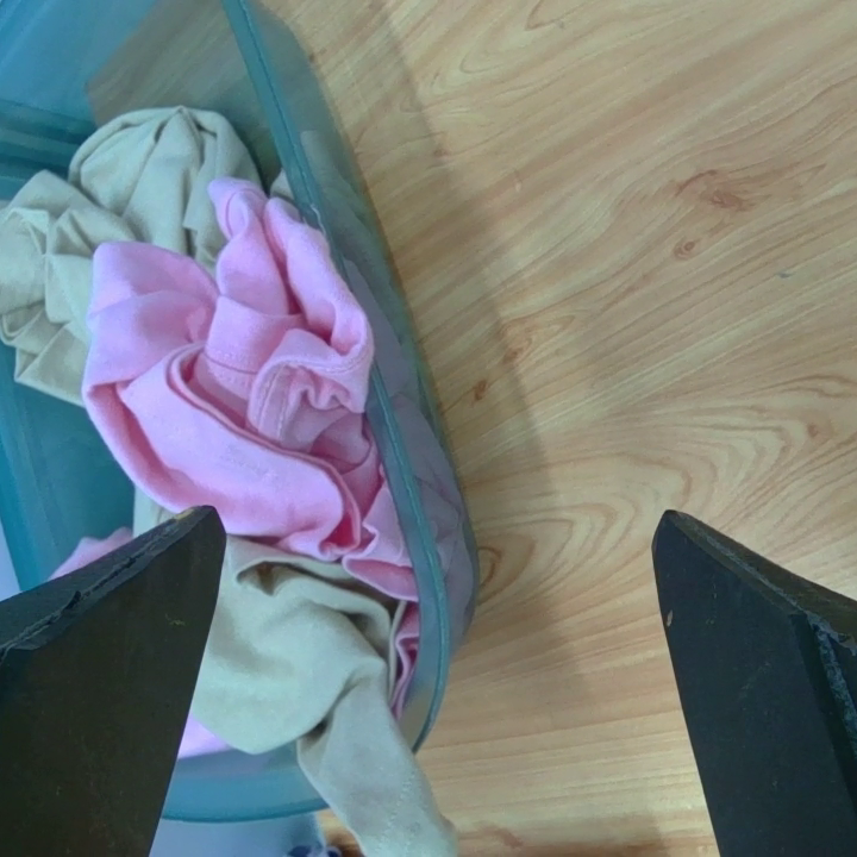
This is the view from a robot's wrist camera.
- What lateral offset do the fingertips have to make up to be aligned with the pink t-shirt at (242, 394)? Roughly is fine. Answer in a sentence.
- Measured left/right from the fingertips, the pink t-shirt at (242, 394) sits 6 centimetres left.
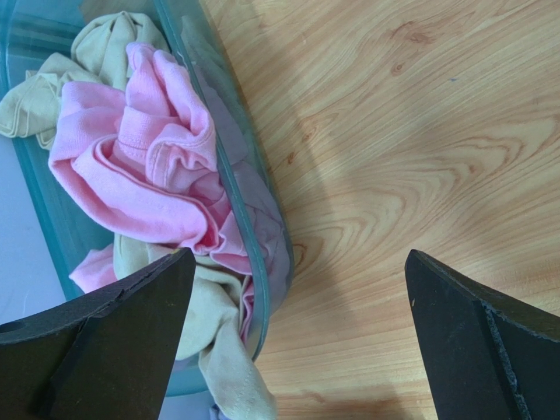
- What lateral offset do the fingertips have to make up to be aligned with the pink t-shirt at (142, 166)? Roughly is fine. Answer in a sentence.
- Measured left/right from the fingertips, the pink t-shirt at (142, 166) sits 8 centimetres left.
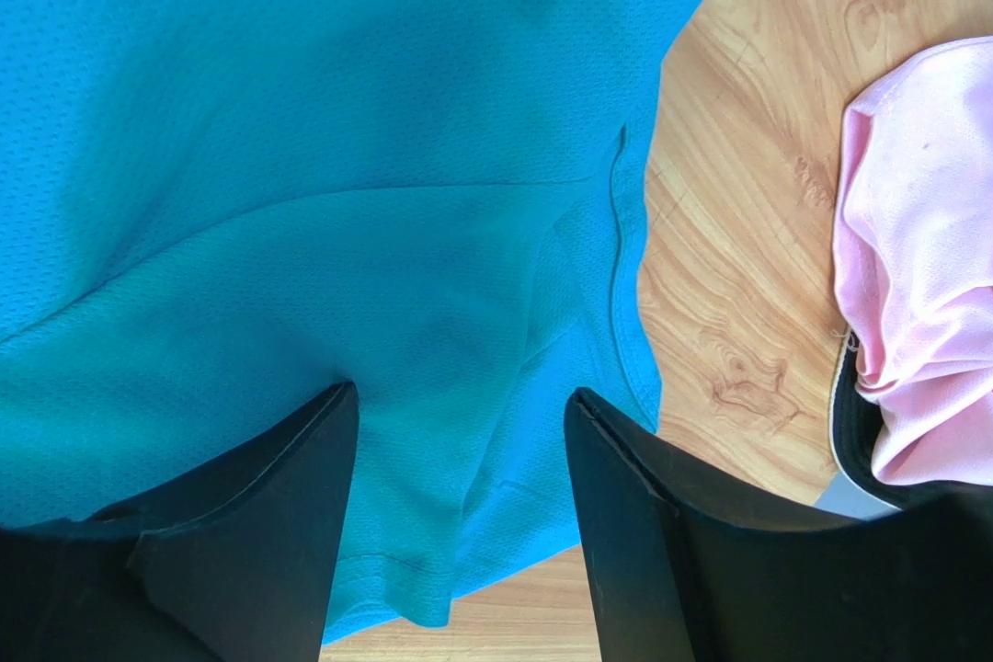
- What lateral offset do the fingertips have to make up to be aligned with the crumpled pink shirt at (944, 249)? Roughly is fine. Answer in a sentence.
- Measured left/right from the fingertips, the crumpled pink shirt at (944, 249) sits 20 centimetres right.
